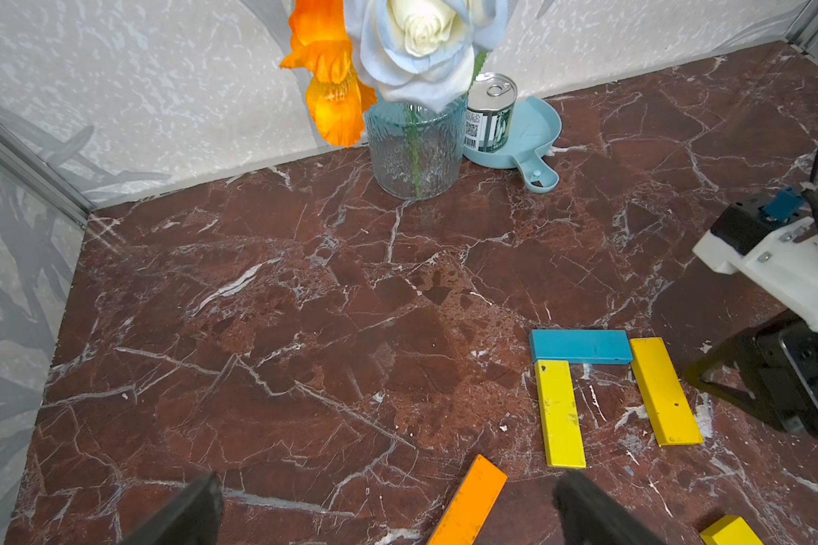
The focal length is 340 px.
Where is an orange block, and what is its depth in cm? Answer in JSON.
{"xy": [453, 537], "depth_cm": 27.4}
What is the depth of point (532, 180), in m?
0.414
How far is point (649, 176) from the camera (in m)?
0.438
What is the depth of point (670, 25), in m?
0.520
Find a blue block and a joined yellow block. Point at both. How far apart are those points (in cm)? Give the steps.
Blue block: pixel (569, 345), depth ≈ 33.4 cm
Joined yellow block: pixel (553, 377), depth ≈ 32.2 cm
Gap in the image plane ≈ 3.5 cm
Depth gap = 33.4 - 32.2 = 1.2 cm
Distance = sqrt(gap in the image plane^2 + depth gap^2) = sqrt(3.5^2 + 1.2^2) = 3.7 cm
